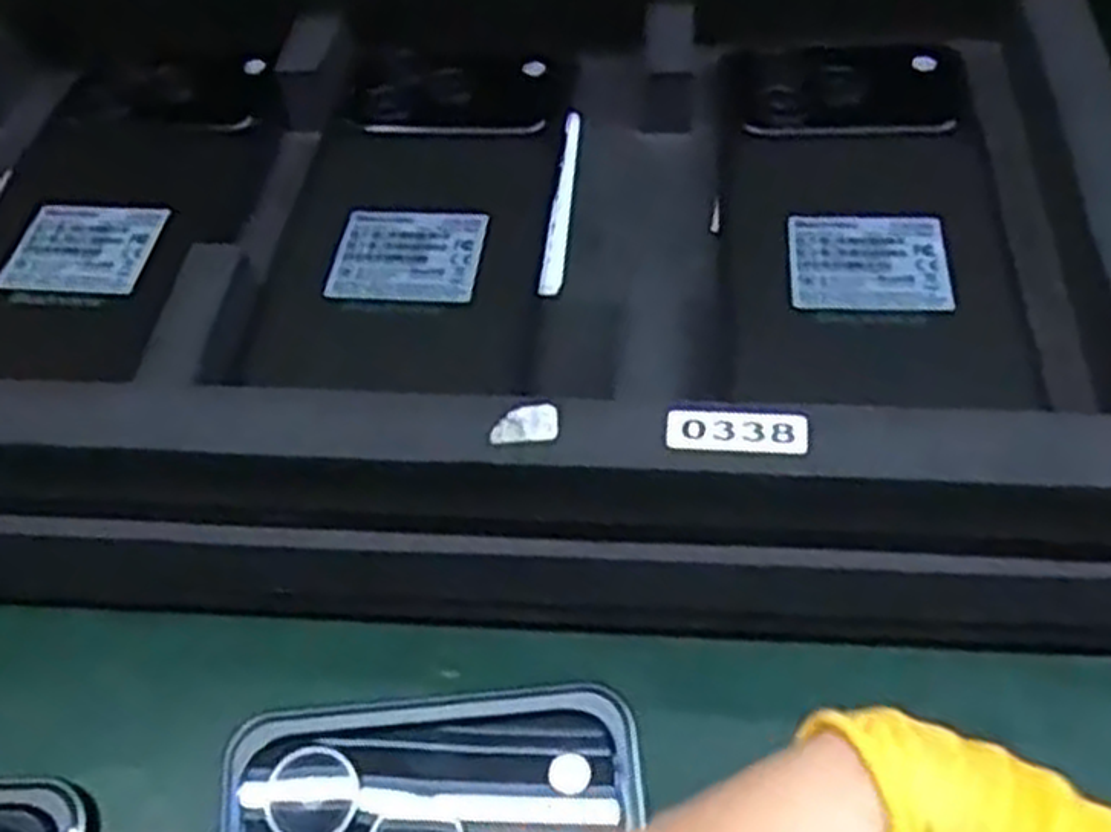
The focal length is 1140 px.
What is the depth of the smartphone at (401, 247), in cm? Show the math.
Edge pixels: (401, 66), (401, 390)
Physical span parallel to the image plane ≈ 9.5 cm
Span in pixels = 390 - 66 = 324 px
Depth = focal length * physical span / span in pixels = 1140 * 9.5 / 324 = 33.4 cm
